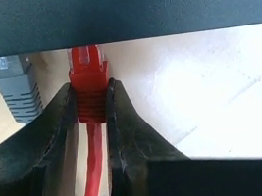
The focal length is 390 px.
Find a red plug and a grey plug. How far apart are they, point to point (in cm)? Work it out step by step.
Red plug: at (90, 83), depth ~ 13.5 cm
Grey plug: at (15, 83), depth ~ 13.2 cm
Difference across the image ~ 2.6 cm
Depth difference = 13.5 - 13.2 = 0.3 cm
Total distance = sqrt(difference across the image**2 + depth difference**2) = sqrt(2.6**2 + 0.3**2) = 2.6 cm
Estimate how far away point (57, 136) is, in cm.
9.2
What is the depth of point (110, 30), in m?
0.12
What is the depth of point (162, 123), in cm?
16.1
